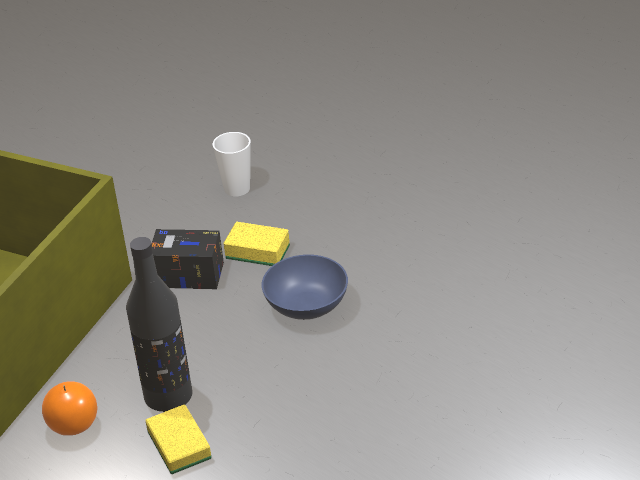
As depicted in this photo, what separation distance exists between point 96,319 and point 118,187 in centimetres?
37.6

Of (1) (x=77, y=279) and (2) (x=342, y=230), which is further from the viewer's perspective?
(2) (x=342, y=230)

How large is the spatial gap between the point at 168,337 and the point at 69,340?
0.862 feet

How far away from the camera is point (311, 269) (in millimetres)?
2339

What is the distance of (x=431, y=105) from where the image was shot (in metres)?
2.752

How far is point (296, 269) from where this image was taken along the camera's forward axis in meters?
2.338

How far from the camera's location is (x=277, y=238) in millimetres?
2394

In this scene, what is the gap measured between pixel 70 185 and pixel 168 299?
1.199 ft

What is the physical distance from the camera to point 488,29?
296.6 cm

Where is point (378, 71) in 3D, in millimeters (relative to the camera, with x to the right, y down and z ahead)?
(120, -346, 2862)

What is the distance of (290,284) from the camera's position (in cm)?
233.4

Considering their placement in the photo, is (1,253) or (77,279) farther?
(1,253)

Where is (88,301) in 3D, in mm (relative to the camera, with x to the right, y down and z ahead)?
(-377, 100, 2268)

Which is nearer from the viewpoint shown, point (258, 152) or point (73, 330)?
point (73, 330)

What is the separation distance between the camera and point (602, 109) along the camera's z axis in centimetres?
270.3

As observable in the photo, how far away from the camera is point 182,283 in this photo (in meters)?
2.354

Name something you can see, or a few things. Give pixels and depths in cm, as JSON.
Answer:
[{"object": "box", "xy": [188, 258], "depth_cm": 231.7}, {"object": "sponge", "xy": [256, 243], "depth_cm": 238.7}]

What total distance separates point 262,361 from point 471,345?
33.2 cm
